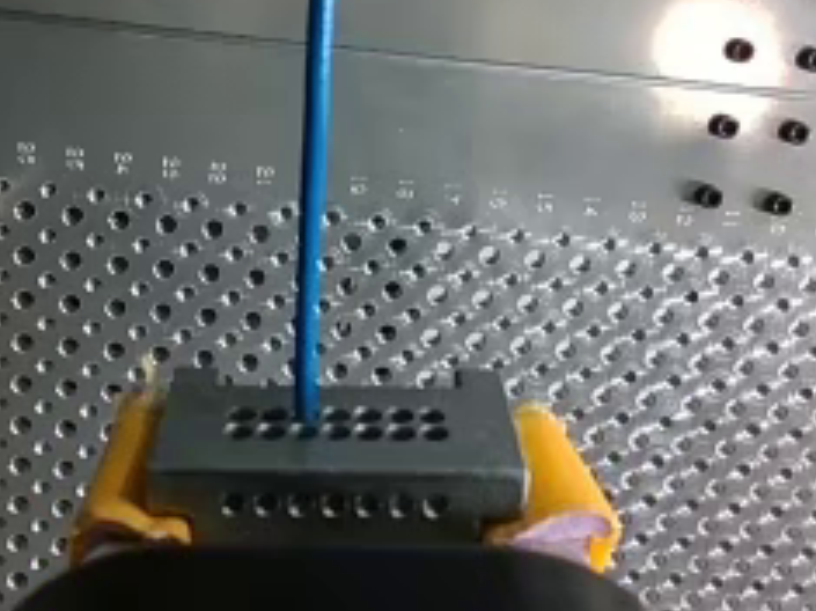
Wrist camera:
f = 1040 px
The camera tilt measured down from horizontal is 71°.
